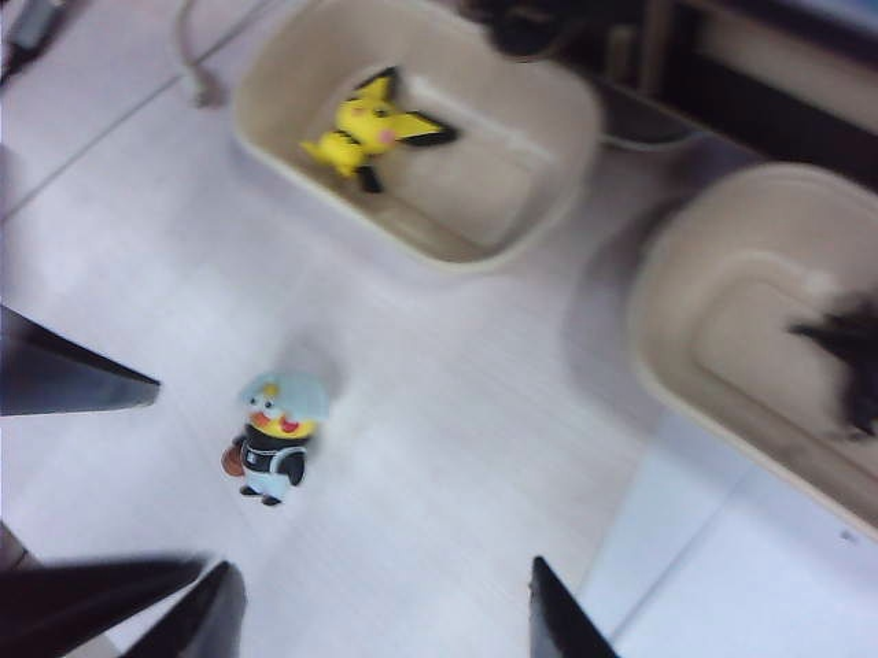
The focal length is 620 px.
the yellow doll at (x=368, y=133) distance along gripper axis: 28.9 centimetres
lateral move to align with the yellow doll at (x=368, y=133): Left by 4.1 centimetres
